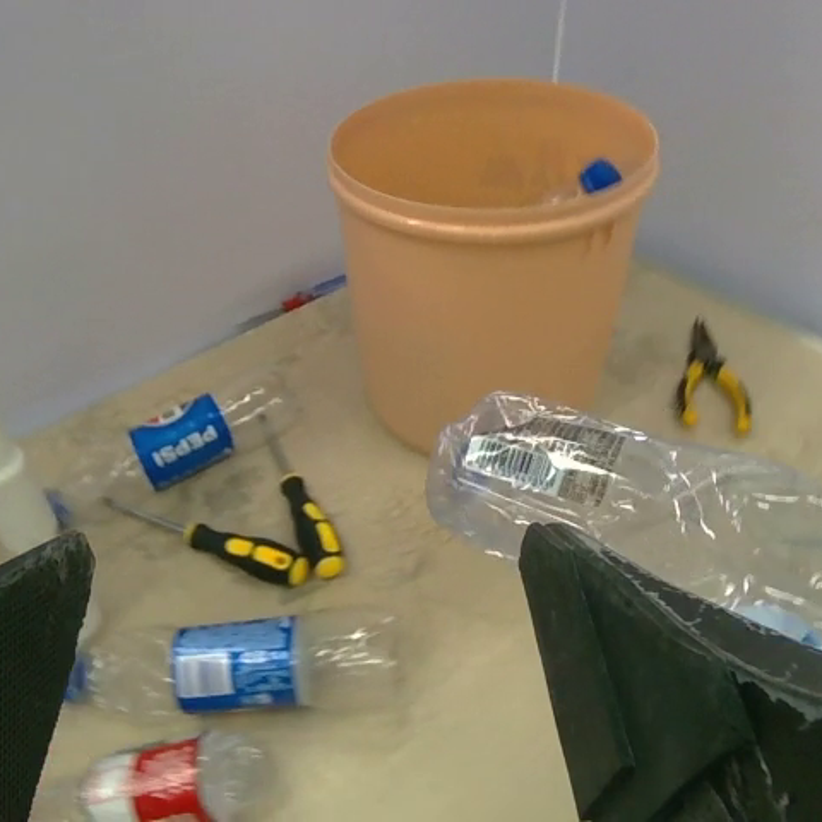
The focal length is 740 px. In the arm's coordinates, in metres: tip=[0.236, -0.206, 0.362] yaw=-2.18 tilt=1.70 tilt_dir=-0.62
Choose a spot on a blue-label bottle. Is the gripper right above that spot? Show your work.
Blue-label bottle: pixel (230, 665)
Going straight down, the gripper lands: below the image
Error right in the image ≈ -0.097 m
Error up in the image ≈ 0.146 m
Image right, in the arm's axes = (cos(yaw), sin(yaw)) = (cos(-2.18), sin(-2.18)) = (-0.572, -0.820)
Image up, in the arm's axes = (-sin(yaw), cos(yaw)) = (0.820, -0.572)
Move = error right · image right + error up · image up = -0.097 · (-0.572, -0.820) + 0.146 · (0.820, -0.572) = (0.175, -0.004) m
New position = tip + move = (0.236, -0.206) + (0.175, -0.004) = (0.411, -0.210) m
Length of the move = √(0.175² + (-0.004)²) = 0.175 m
Lined up (within 0.02 m)? 0.175 ≥ 0.02, so no
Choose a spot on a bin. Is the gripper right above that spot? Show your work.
Bin: pixel (495, 326)
Going straight down, the gripper lands: below the image
Error right in the image ≈ 0.088 m
Error up in the image ≈ 0.333 m
Image right, in the arm's axes = (cos(yaw), sin(yaw)) = (cos(-2.18), sin(-2.18)) = (-0.572, -0.820)
Image up, in the arm's axes = (-sin(yaw), cos(yaw)) = (0.820, -0.572)
Move = error right · image right + error up · image up = 0.088 · (-0.572, -0.820) + 0.333 · (0.820, -0.572) = (0.223, -0.263) m
New position = tip + move = (0.236, -0.206) + (0.223, -0.263) = (0.459, -0.469) m
Length of the move = √(0.223² + (-0.263)²) = 0.345 m
Lined up (within 0.02 m)? 0.345 ≥ 0.02, so no
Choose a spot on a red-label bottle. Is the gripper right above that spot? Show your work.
Red-label bottle: pixel (161, 780)
Going straight down, the gripper lands: below the image
Error right in the image ≈ -0.124 m
Error up in the image ≈ 0.076 m
Image right, in the arm's axes = (cos(yaw), sin(yaw)) = (cos(-2.18), sin(-2.18)) = (-0.572, -0.820)
Image up, in the arm's axes = (-sin(yaw), cos(yaw)) = (0.820, -0.572)
Move = error right · image right + error up · image up = -0.124 · (-0.572, -0.820) + 0.076 · (0.820, -0.572) = (0.133, 0.058) m
New position = tip + move = (0.236, -0.206) + (0.133, 0.058) = (0.369, -0.148) m
Length of the move = √(0.133² + 0.058²) = 0.145 m
Lined up (within 0.02 m)? 0.145 ≥ 0.02, so no
